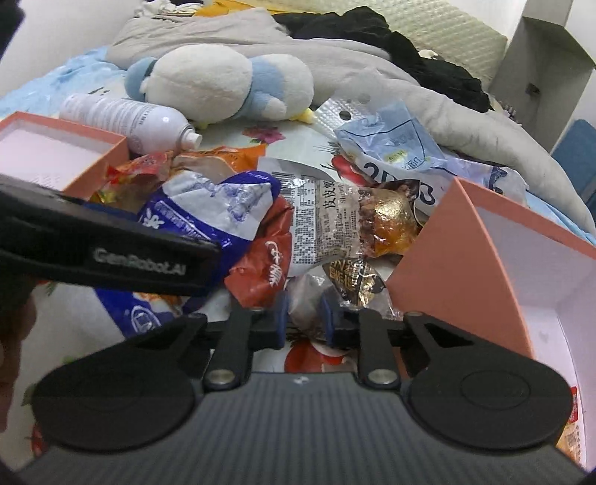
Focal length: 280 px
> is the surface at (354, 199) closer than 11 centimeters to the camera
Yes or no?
No
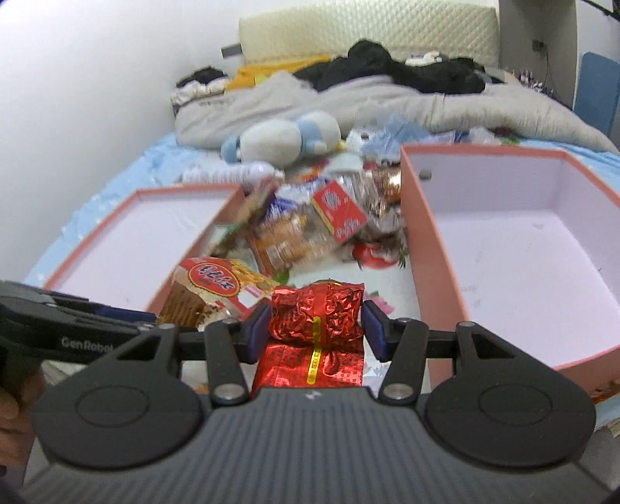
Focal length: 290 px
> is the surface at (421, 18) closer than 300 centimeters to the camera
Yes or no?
Yes
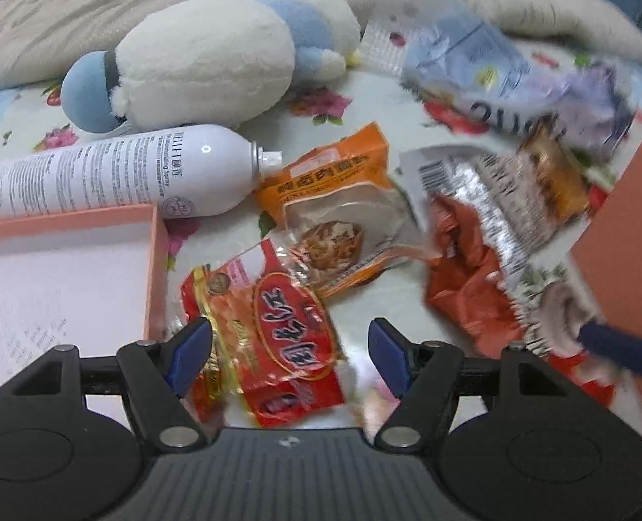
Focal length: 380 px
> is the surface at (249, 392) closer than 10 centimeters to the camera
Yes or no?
No
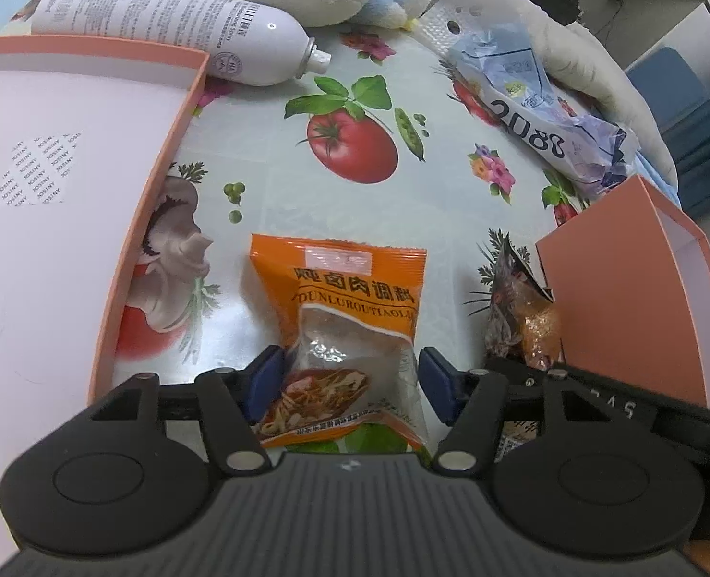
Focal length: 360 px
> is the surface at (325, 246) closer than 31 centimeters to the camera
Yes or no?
Yes
